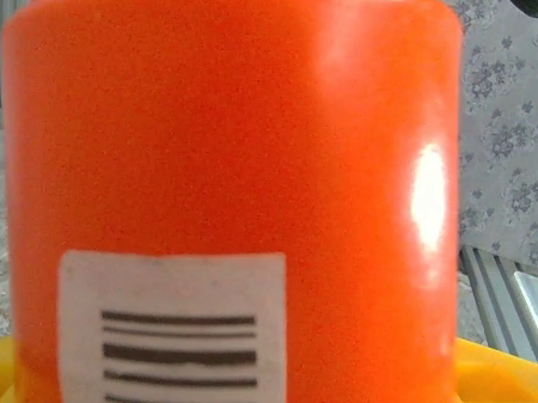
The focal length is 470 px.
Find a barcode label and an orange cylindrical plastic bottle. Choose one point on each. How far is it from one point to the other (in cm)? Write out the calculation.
Barcode label: at (172, 342), depth ≈ 4.4 cm
Orange cylindrical plastic bottle: at (231, 53), depth ≈ 4.2 cm
Gap in the image plane ≈ 2.7 cm
Depth gap = 4.4 − 4.2 = 0.2 cm
Total distance = √(gap in the image plane² + depth gap²) = √(2.7² + 0.2²) = 2.7 cm
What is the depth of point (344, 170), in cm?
4.4
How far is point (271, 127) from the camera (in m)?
0.043
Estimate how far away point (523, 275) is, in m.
0.629
